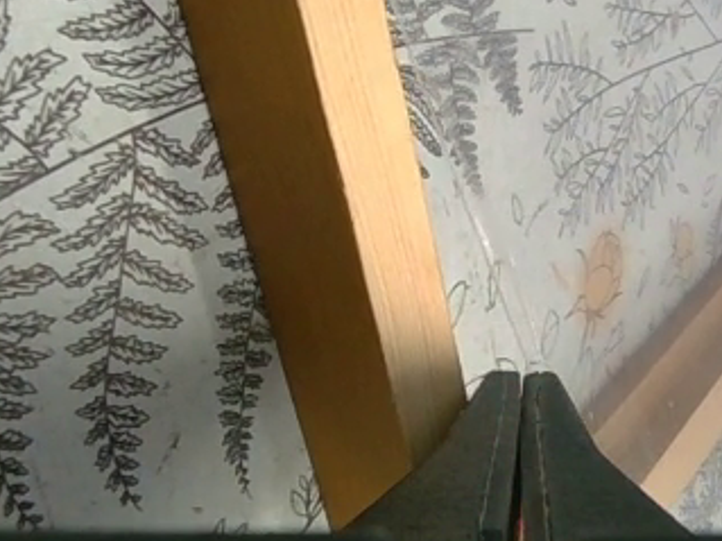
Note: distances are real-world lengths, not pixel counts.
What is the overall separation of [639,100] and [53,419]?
152 mm

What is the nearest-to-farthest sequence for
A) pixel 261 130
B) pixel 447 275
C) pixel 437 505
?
pixel 437 505 → pixel 261 130 → pixel 447 275

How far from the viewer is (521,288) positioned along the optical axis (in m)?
0.19

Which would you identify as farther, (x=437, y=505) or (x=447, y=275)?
(x=447, y=275)

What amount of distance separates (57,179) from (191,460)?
0.134 ft

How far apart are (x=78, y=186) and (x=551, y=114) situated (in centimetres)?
10.4

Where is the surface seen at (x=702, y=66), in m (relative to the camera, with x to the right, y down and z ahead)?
(0.090, -0.054, 0.244)

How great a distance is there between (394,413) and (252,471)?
0.02 m

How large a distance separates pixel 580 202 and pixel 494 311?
0.04 metres

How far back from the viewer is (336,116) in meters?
0.12

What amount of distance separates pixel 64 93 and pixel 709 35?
185 millimetres

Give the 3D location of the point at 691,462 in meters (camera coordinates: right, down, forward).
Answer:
(0.080, 0.047, 0.226)

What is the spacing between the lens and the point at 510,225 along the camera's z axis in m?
0.18

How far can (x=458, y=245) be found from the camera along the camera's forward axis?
17.2 cm

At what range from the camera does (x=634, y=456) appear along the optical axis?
21.1 centimetres

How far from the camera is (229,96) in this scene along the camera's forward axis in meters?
0.13

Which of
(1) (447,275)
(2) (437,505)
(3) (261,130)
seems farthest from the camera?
(1) (447,275)

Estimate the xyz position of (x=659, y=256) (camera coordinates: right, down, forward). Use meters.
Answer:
(0.075, -0.003, 0.235)

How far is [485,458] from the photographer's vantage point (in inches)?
4.05

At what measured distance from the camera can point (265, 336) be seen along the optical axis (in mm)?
141

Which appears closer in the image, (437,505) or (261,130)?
(437,505)

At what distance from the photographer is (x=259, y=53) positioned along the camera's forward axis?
120 millimetres
